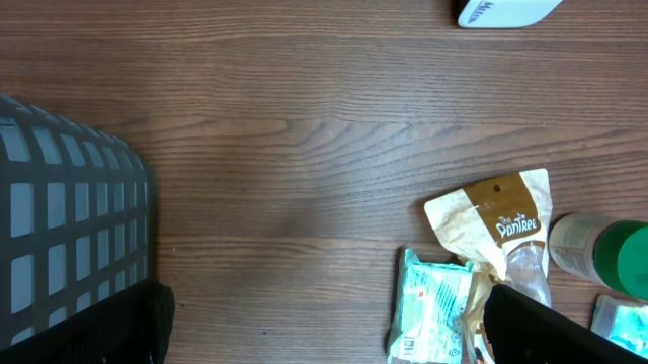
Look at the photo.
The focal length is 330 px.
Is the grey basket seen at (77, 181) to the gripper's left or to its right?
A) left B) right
A) left
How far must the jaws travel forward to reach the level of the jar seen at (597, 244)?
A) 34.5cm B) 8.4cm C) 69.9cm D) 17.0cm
D) 17.0cm
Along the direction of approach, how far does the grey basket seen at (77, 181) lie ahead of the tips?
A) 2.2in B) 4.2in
B) 4.2in
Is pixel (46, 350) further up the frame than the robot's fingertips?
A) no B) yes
A) no
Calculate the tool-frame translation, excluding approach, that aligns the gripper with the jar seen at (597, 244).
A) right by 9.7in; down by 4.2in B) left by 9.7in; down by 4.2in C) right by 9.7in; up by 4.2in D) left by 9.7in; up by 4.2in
A) right by 9.7in; down by 4.2in
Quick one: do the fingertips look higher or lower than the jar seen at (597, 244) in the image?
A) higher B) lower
B) lower
